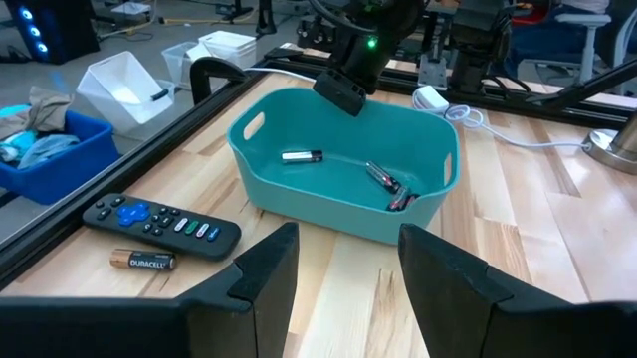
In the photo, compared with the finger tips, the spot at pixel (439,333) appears lower.
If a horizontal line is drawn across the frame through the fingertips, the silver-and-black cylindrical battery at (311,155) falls above it.
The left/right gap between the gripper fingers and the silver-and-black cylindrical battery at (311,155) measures 24 millimeters to the left.
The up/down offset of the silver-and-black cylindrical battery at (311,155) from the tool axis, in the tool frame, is 46 millimeters down.
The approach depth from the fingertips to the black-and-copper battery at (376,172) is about 252 millimeters.
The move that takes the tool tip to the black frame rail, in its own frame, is 242 millimeters to the left, 77 millimeters down and 122 millimeters forward.
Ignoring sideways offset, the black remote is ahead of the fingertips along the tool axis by 143 millimeters.
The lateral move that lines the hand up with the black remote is 126 millimeters to the left.
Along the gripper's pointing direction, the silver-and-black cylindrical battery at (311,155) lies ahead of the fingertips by 276 millimeters.
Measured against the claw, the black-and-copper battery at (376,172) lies right.
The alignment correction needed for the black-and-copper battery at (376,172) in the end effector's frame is 51 millimeters to the right and 59 millimeters down.
